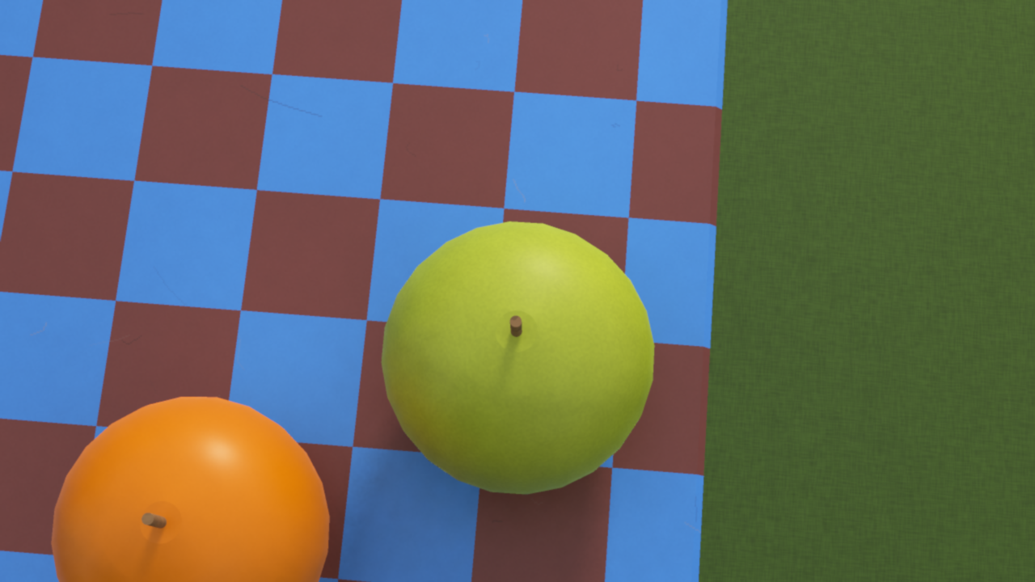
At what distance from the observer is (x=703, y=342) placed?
357 mm

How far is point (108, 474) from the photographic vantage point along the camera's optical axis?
0.974 feet

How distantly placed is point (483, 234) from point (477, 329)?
2.6 centimetres

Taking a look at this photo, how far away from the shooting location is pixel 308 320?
360mm

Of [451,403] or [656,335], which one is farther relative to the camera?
[656,335]

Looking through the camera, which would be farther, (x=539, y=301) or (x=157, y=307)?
(x=157, y=307)

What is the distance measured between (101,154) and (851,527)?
95.9 cm

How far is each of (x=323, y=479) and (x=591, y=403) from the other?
0.09m

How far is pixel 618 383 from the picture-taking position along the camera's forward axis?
0.997 ft

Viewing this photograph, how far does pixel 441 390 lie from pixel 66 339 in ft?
0.39

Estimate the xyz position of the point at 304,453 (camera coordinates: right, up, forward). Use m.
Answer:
(-0.050, -0.038, 0.320)

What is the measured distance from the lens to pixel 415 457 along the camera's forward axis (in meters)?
0.35

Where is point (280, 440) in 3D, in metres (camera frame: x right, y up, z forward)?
(-0.054, -0.034, 0.313)

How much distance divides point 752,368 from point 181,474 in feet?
3.24

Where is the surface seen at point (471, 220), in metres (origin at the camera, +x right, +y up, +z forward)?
(-0.012, 0.019, 0.365)

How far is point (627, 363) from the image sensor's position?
1.002 ft

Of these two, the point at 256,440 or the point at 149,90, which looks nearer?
the point at 256,440

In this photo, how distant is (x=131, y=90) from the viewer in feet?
1.23

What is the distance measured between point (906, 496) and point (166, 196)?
971 mm

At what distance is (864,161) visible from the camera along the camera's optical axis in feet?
4.21

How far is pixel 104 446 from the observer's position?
30.4 centimetres
